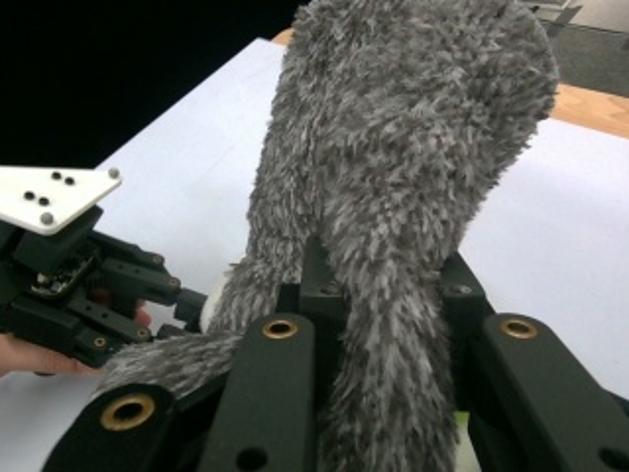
Q1. Let me know the depth of the point at (578, 319). (in centimeters)
A1. I'd say 25.2 cm.

Q2. Need depth of the point at (211, 176) from the camera. (in centimeters)
A2. It's 45.3 cm away.

Q3. how far the point at (213, 262) from the point at (569, 356)
(in centimeters)
A3. Approximately 34.4 cm.

Q4. Please compute the straight-line distance between the point at (211, 176) and the point at (578, 319). (in centimeters)
A4. About 35.4 cm.

